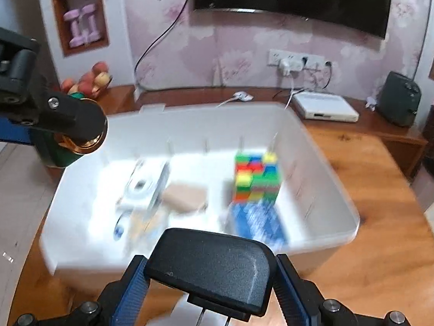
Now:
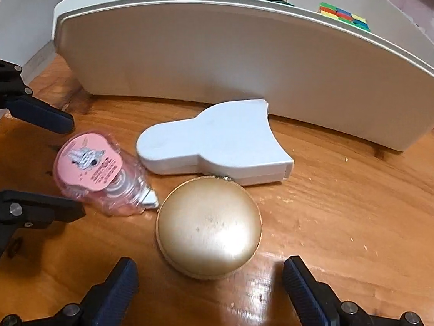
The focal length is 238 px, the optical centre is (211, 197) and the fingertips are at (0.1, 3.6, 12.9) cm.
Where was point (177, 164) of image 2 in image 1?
out of view
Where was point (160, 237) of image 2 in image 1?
out of view
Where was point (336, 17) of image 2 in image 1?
[250, 179]
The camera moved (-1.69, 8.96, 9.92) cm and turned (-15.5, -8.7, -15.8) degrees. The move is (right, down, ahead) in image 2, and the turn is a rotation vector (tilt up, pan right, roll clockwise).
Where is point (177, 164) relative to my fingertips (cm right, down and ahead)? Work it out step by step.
In image 1: out of view, so can't triangulate
Depth by eye ~ 13.0 cm
Right of the camera = (x - centre x) * depth / focal length = (177 - 211) * 13.0 / 238 = -1.9 cm
Down from the camera = (y - centre y) * depth / focal length = (164 - 197) * 13.0 / 238 = -1.8 cm
Offset = (right, down, depth) - fingertips = (-1.9, -1.8, 13.0) - (0.1, 3.6, 12.9) = (-2.0, -5.4, 0.1) cm
Between the fingers? no
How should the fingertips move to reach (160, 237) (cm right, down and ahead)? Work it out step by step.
In image 1: out of view, so can't triangulate
Depth by eye ~ 11.3 cm
Right of the camera = (x - centre x) * depth / focal length = (160 - 211) * 11.3 / 238 = -2.4 cm
Down from the camera = (y - centre y) * depth / focal length = (237 - 197) * 11.3 / 238 = 1.9 cm
Offset = (right, down, depth) - fingertips = (-2.4, 1.9, 11.3) - (0.1, 3.6, 12.9) = (-2.5, -1.7, -1.6) cm
Between the fingers? no
